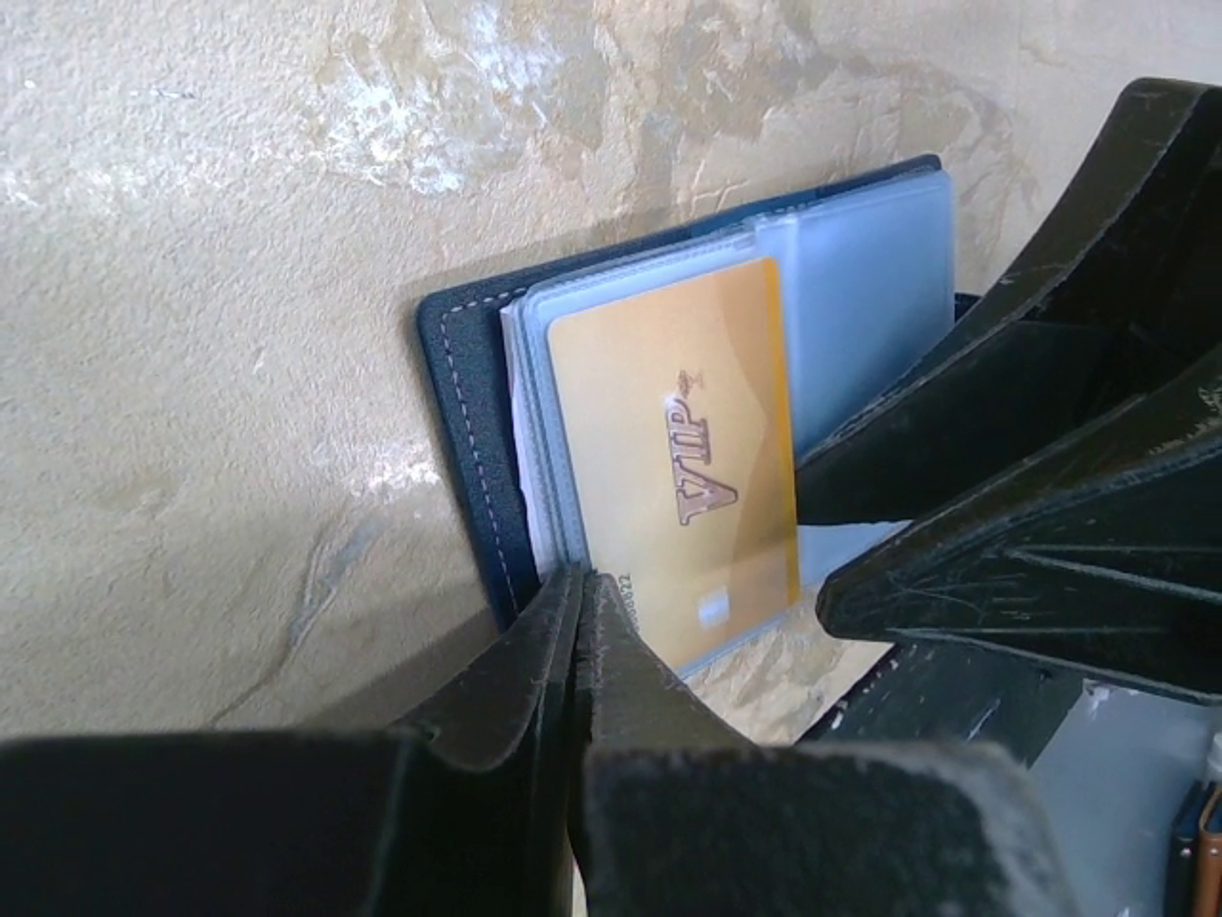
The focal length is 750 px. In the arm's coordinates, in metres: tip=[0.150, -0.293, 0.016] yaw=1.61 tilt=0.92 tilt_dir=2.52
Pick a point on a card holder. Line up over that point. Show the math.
Card holder: at (455, 319)
Spot straight below the gripper: (564, 579)
Error right in the image ≈ -0.026 m
Error up in the image ≈ 0.052 m
Image right, in the arm's axes = (cos(yaw), sin(yaw)) = (cos(1.61), sin(1.61)) = (-0.039, 0.999)
Image up, in the arm's axes = (-sin(yaw), cos(yaw)) = (-0.999, -0.039)
Move = error right × image right + error up × image up = -0.026 × (-0.039, 0.999) + 0.052 × (-0.999, -0.039) = (-0.051, -0.028) m
New position = tip + move = (0.150, -0.293) + (-0.051, -0.028) = (0.099, -0.321) m
Distance to move = √((-0.051)² + (-0.028)²) = 0.058 m
Lined up already (within 0.02 m)? 0.058 ≥ 0.02, so no
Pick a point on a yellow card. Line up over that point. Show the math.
Yellow card: at (673, 386)
Spot straight below the gripper: (564, 579)
Error right in the image ≈ 0.017 m
Error up in the image ≈ 0.040 m
Image right, in the arm's axes = (cos(yaw), sin(yaw)) = (cos(1.61), sin(1.61)) = (-0.039, 0.999)
Image up, in the arm's axes = (-sin(yaw), cos(yaw)) = (-0.999, -0.039)
Move = error right × image right + error up × image up = 0.017 × (-0.039, 0.999) + 0.040 × (-0.999, -0.039) = (-0.041, 0.015) m
New position = tip + move = (0.150, -0.293) + (-0.041, 0.015) = (0.109, -0.278) m
Distance to move = √((-0.041)² + 0.015²) = 0.044 m
Lined up already (within 0.02 m)? 0.044 ≥ 0.02, so no
